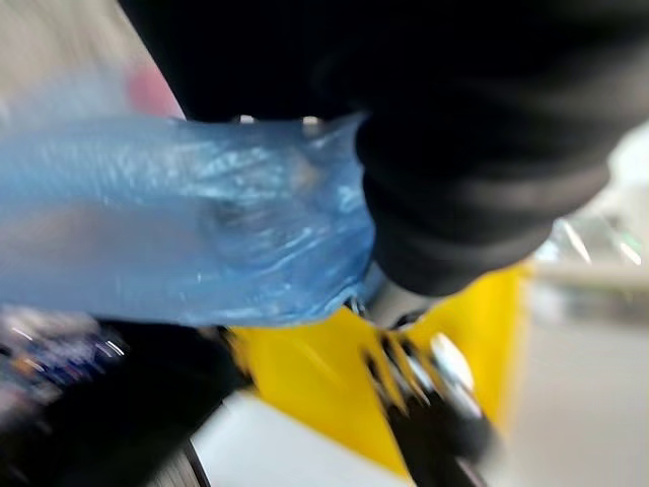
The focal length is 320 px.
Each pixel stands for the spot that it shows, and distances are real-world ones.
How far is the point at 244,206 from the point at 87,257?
0.097 meters

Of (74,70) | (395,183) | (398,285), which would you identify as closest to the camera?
(395,183)

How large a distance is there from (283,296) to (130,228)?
89 millimetres

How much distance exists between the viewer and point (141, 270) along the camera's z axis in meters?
0.149

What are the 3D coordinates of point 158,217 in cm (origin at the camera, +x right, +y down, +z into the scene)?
(-7.9, -2.0, 14.5)

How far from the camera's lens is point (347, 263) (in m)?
0.117

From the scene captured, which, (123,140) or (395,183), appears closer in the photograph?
(395,183)

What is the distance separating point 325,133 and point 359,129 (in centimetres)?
6.0

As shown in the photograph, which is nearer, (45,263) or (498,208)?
(498,208)

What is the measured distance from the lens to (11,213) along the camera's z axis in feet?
0.533

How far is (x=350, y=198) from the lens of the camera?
0.119 m

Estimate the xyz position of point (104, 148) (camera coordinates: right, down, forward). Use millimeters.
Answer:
(-109, -55, 153)

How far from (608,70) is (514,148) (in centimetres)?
1.2

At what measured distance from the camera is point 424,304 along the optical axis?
0.085m

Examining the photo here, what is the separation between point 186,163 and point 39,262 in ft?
0.339

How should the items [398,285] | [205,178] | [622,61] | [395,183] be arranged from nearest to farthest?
1. [622,61]
2. [395,183]
3. [398,285]
4. [205,178]

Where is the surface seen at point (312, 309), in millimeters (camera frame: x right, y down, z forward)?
(-8, 19, 126)

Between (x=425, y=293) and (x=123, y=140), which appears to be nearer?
(x=425, y=293)

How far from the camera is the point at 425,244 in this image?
6.2cm

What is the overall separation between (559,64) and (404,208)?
30mm

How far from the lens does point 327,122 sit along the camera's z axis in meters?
0.121

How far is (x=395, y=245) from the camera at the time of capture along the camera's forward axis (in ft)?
0.221

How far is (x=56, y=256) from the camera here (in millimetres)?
168
